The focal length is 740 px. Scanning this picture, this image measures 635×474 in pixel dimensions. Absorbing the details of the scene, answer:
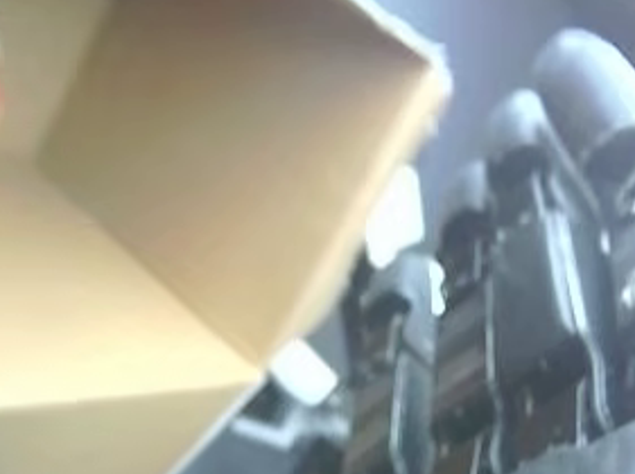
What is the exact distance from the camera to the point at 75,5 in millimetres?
346

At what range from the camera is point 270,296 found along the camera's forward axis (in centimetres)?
29.7

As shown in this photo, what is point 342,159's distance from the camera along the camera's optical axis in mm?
283

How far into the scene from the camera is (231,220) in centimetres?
30.9

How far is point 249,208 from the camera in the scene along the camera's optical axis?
304 mm

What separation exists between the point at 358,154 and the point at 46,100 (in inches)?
6.23

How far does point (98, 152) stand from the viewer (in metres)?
0.351

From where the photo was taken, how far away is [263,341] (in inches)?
11.73

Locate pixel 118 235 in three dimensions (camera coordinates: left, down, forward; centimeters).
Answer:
(8.5, 0.1, 34.0)

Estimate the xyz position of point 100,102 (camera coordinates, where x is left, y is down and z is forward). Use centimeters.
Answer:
(9.2, -5.6, 35.2)

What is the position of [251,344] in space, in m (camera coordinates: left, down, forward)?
(0.026, 0.043, 0.301)

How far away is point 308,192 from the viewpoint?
290 millimetres

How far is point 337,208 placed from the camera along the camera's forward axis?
283 mm
